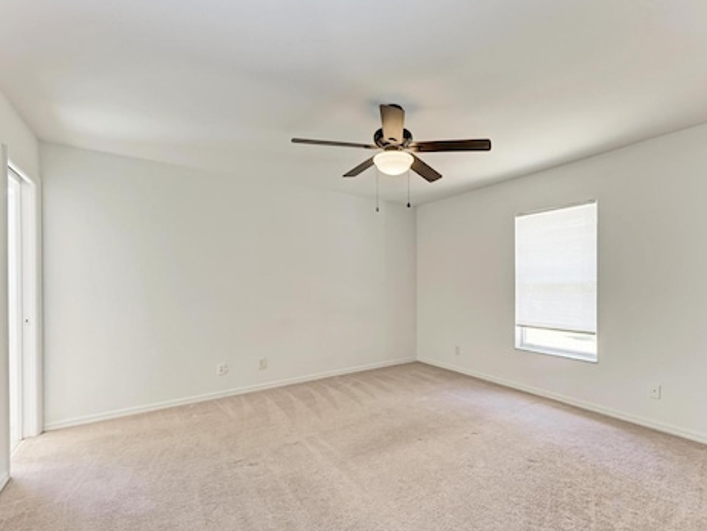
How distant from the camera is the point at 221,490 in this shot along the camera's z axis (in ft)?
7.79

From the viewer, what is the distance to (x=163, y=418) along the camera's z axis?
3.75 meters

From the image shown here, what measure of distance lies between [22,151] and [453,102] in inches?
123

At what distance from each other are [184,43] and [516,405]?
376cm

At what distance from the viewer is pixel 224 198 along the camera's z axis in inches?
174

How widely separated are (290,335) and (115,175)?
2372 millimetres

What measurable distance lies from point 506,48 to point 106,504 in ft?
10.8

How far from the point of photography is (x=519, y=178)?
13.5 ft

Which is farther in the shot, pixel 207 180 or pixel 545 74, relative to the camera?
pixel 207 180

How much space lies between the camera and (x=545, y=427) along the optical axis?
2952 millimetres

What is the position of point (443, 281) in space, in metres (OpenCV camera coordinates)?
(1.32, 0.24, 5.21)

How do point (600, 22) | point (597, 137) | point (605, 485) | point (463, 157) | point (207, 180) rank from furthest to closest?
point (207, 180), point (463, 157), point (597, 137), point (605, 485), point (600, 22)

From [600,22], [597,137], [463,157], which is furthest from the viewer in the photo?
[463,157]

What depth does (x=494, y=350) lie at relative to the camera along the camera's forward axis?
440 cm

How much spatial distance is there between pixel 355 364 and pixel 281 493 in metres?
2.94

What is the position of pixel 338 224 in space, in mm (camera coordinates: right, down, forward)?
(-146, -521, 5109)

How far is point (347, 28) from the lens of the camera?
1.84 metres

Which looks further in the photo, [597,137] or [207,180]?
[207,180]

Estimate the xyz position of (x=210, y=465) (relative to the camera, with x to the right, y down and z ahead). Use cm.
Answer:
(-94, 138, 271)

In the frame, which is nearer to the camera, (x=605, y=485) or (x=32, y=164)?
(x=605, y=485)

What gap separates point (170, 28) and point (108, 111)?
1305 millimetres

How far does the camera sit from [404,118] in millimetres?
2618

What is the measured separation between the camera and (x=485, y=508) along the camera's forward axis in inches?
76.6
